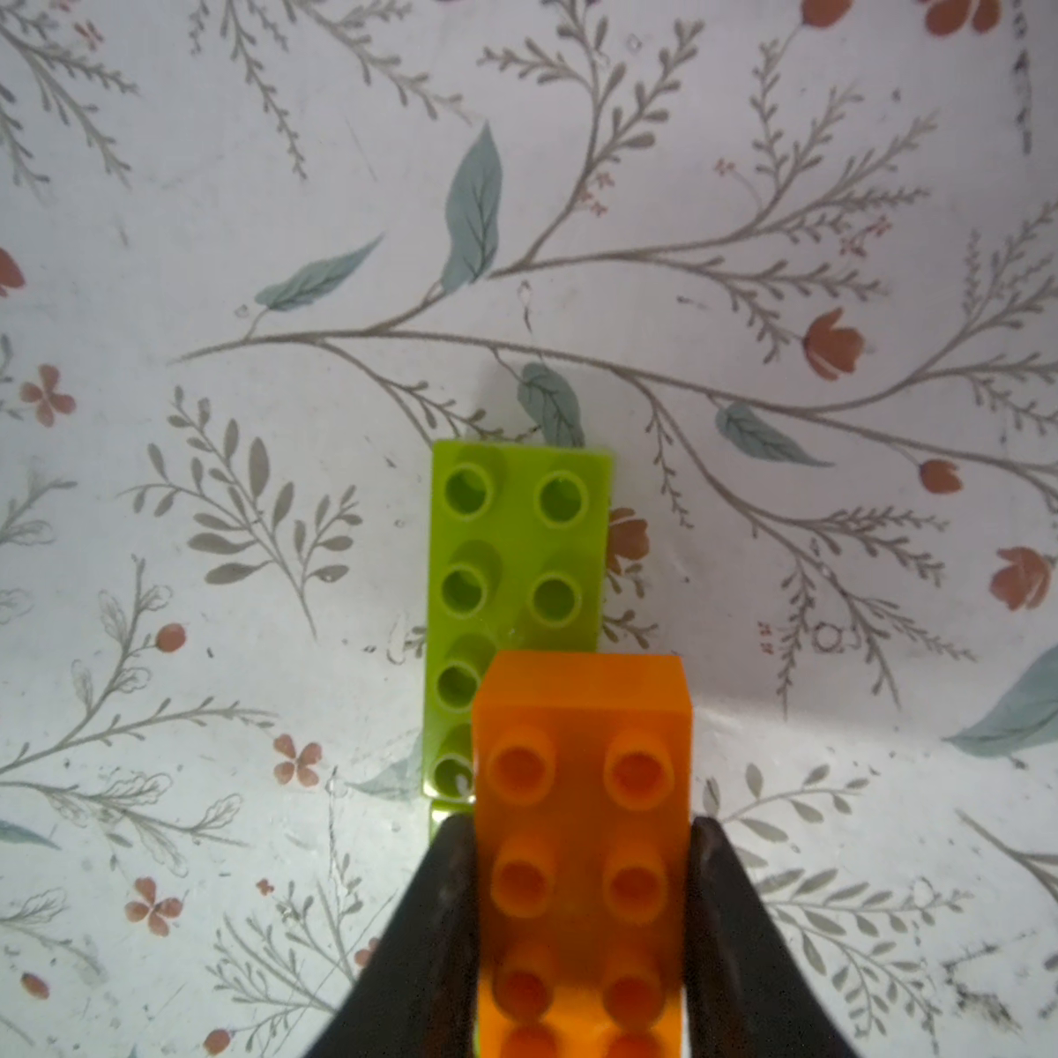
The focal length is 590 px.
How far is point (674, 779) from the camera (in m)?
0.083
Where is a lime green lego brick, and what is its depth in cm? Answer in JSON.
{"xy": [517, 567], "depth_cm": 10.2}
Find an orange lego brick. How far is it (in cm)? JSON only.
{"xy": [581, 825], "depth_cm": 8.3}
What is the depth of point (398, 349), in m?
0.122
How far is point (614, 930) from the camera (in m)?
0.085
